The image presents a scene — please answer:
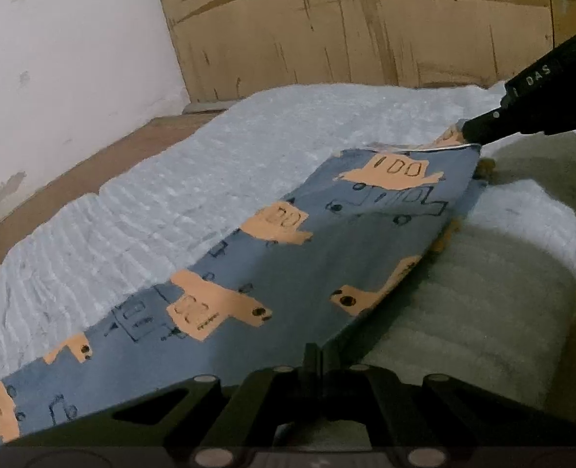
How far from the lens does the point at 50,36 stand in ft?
3.204

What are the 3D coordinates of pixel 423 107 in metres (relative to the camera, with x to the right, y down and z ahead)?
(0.190, -0.187, 0.476)

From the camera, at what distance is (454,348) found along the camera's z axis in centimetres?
15.7

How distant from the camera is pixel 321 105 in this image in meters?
0.590

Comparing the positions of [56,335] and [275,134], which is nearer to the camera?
[56,335]

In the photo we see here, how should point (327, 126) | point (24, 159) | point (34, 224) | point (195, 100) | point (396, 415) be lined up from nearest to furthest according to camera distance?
point (396, 415), point (327, 126), point (34, 224), point (24, 159), point (195, 100)

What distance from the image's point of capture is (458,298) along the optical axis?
0.593ft

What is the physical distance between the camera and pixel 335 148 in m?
0.441

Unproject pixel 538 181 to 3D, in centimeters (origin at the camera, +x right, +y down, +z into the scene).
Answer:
(20.1, -4.7, 24.3)

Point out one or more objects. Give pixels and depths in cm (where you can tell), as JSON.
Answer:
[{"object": "white wall", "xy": [35, 50]}, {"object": "pants", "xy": [269, 269]}, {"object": "bed", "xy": [133, 201], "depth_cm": 45.8}]

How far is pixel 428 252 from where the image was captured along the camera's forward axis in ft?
0.688

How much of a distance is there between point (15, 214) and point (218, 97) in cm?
85.6

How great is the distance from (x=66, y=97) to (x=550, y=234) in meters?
1.459

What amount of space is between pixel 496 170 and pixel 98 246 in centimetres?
42.2

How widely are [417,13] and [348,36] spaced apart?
19.9 centimetres

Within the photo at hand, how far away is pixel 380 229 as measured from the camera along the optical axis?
0.770 feet

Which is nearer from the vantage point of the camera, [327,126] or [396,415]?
[396,415]

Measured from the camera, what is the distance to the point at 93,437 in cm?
6.2
